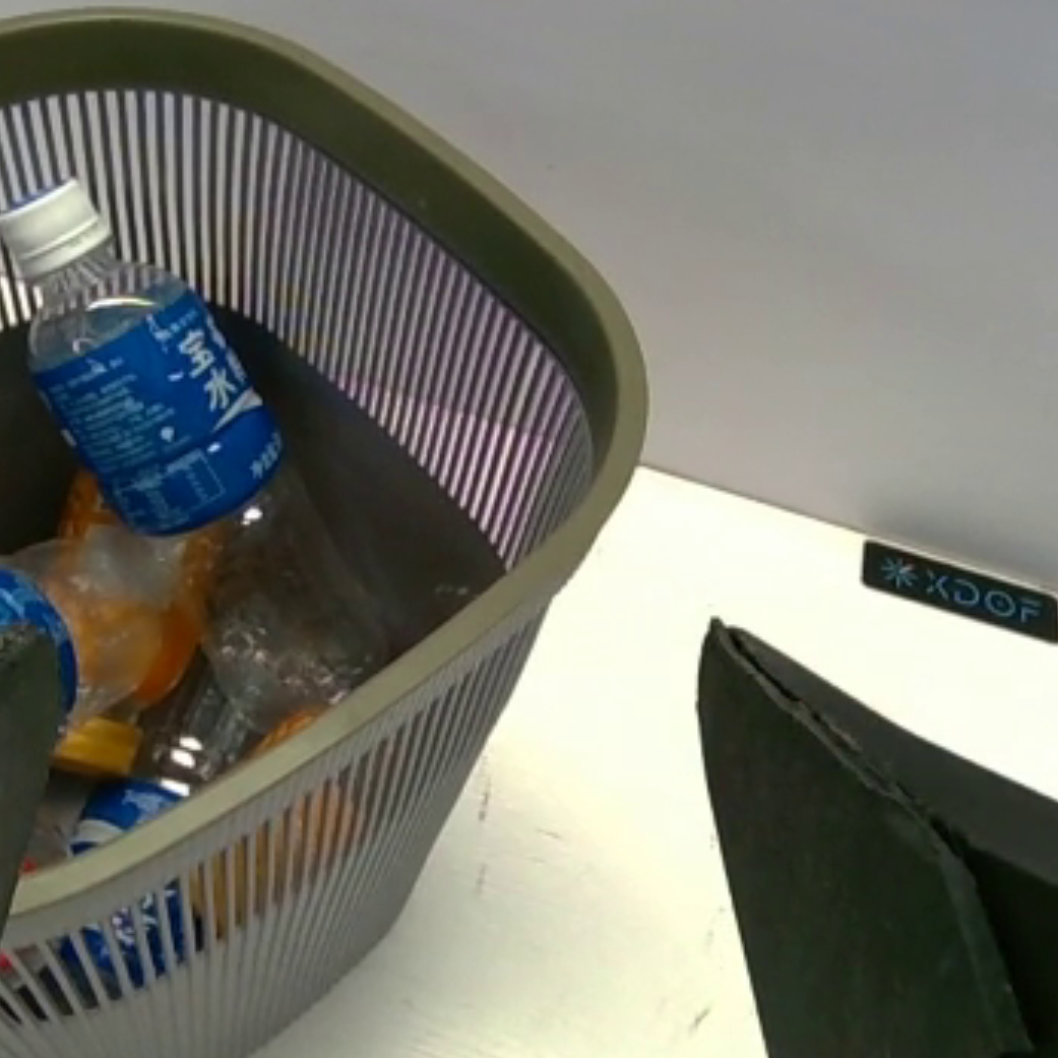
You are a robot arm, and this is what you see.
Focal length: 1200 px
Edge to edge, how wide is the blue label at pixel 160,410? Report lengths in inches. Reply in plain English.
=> roughly 2.3 inches
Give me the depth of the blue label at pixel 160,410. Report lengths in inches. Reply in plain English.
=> Depth: 15.1 inches.
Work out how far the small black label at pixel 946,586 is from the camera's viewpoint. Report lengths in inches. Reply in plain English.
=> Its depth is about 25.7 inches.
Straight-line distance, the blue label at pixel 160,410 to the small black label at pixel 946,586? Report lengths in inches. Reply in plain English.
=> Looks like 18.3 inches.
